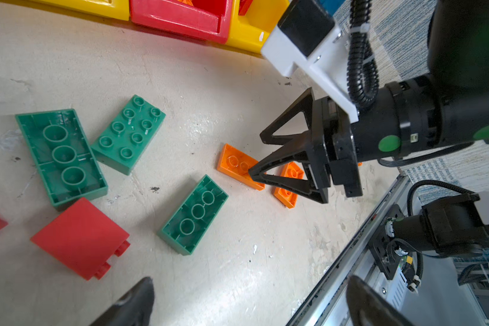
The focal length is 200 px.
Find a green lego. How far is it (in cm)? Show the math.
Location: (183, 231)
Edges: (181, 204), (208, 226)
Size in the image = sqrt((208 - 181)**2 + (226 - 204)**2) = 35 px
True size ~ 3.1 cm
Distance from the camera = focal length * true size / size in the image = 200 * 3.1 / 35 = 17.7 cm
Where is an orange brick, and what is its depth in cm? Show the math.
Location: (236, 163)
Edges: (237, 180), (249, 156)
Size in the image = sqrt((249 - 237)**2 + (180 - 156)**2) = 27 px
True size ~ 3.3 cm
Distance from the camera = focal length * true size / size in the image = 200 * 3.3 / 27 = 24.4 cm
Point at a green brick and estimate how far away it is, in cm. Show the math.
Location: (121, 143)
Edges: (107, 164), (147, 102)
Size in the image = sqrt((147 - 107)**2 + (164 - 102)**2) = 74 px
True size ~ 6.5 cm
Distance from the camera = focal length * true size / size in the image = 200 * 6.5 / 74 = 17.6 cm
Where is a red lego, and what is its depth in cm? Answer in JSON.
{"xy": [82, 238], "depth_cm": 12.5}
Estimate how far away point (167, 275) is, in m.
0.171
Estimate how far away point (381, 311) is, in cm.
7.4
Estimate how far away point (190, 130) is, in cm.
23.1
